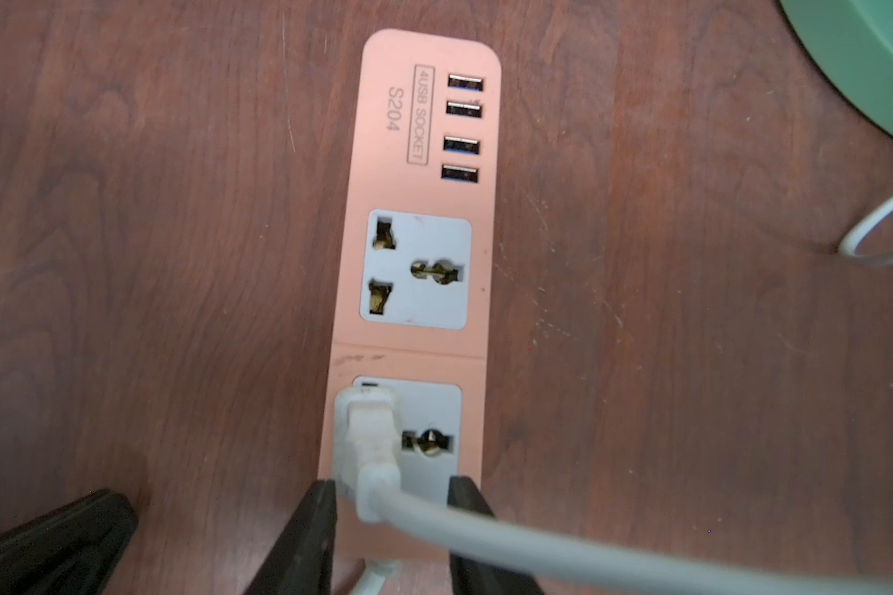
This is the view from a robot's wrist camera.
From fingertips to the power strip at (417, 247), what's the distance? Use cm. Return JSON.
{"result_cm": 8.1}
